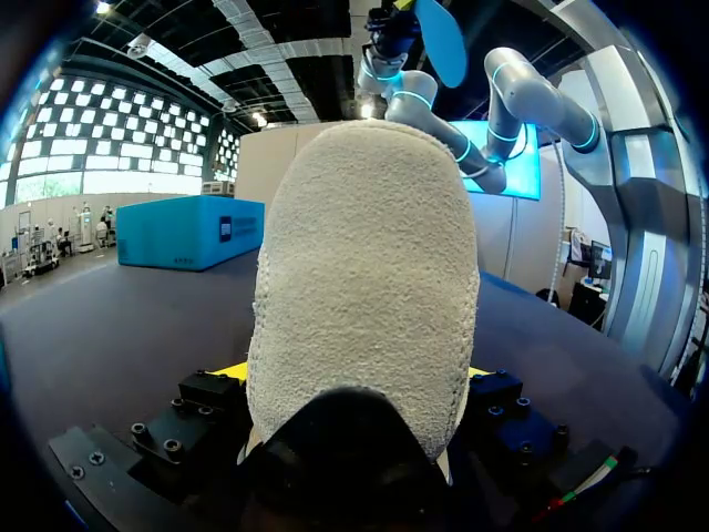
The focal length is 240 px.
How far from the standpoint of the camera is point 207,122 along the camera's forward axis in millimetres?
4881

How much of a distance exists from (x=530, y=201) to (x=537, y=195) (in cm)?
84.9

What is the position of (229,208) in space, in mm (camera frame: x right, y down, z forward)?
(-275, -140, 462)

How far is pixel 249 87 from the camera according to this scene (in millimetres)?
3959

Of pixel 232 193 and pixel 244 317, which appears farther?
pixel 232 193

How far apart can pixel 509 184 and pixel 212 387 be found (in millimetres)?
2008

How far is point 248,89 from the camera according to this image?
4055 mm

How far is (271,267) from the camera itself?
2.53 inches

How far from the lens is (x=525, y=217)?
6.475ft

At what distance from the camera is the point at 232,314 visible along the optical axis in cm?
22.6

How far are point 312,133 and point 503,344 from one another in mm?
2582

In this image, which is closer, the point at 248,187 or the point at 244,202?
the point at 244,202

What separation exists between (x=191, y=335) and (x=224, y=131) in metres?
7.46

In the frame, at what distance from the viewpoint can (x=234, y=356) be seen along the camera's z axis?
155 millimetres

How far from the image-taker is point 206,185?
3.58m

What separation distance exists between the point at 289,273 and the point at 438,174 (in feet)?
0.17

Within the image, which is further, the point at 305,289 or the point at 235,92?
the point at 235,92

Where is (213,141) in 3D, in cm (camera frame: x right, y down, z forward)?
(-392.9, -367.8, 501.3)

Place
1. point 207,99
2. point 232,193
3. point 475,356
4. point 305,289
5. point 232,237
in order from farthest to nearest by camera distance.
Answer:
point 207,99 > point 232,193 > point 232,237 > point 475,356 > point 305,289

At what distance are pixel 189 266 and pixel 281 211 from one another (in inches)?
16.32

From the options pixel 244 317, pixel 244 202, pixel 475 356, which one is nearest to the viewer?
pixel 475 356

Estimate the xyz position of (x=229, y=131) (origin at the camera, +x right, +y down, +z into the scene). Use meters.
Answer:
(-3.636, -4.163, 5.353)

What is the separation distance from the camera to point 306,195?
2.51 inches
